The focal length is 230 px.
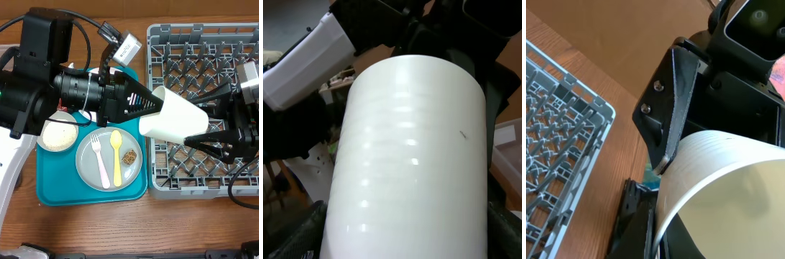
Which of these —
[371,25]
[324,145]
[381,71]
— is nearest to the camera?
[381,71]

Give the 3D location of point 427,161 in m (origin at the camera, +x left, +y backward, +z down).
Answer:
(-0.011, -0.076, 0.010)

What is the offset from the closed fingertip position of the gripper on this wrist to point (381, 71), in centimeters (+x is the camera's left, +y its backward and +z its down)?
(1.0, -0.4, -5.9)

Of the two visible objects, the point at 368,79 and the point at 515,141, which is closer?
the point at 368,79

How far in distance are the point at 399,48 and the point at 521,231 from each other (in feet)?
0.496

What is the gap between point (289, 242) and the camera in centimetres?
6.6

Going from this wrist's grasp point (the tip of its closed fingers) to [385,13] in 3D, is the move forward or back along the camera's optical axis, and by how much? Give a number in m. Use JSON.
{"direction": "forward", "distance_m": 0.129}

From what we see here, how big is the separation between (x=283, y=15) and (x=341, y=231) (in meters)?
4.289

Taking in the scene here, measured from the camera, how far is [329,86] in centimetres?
322.4

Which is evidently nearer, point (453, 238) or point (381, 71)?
point (453, 238)

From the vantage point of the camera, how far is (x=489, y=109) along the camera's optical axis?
5.10 inches

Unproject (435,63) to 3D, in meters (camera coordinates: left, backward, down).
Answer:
(-0.017, -0.093, -0.027)

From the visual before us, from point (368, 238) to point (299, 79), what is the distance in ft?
0.950

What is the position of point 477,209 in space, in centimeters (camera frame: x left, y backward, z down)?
(-2.9, -7.8, 2.7)

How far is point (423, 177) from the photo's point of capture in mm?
73

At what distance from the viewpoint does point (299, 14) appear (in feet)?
11.880

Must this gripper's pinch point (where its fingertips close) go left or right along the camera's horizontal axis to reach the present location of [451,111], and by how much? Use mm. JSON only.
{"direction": "right", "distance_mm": 17}

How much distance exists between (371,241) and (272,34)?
4.352m

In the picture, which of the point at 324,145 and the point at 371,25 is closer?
the point at 371,25

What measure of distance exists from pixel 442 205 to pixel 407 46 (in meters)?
0.127

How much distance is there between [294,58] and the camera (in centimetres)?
30.3

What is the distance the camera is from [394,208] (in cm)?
7.0

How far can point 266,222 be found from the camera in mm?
2265

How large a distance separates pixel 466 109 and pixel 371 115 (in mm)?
38

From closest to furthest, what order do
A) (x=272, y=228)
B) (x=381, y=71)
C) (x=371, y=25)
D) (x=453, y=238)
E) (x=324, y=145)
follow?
(x=453, y=238), (x=381, y=71), (x=371, y=25), (x=324, y=145), (x=272, y=228)

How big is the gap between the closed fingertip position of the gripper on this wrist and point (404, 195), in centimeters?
2.8

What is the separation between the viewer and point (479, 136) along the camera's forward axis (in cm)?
9.3
